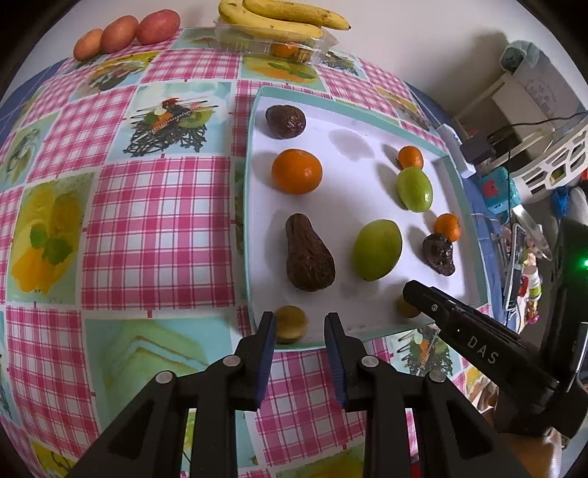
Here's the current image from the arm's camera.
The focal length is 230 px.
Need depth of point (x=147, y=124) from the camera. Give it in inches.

6.1 inches

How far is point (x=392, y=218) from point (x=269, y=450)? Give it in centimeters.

23.6 centimeters

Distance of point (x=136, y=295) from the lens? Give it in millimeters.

123 millimeters

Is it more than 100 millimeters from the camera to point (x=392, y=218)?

yes

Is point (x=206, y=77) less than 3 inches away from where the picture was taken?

no

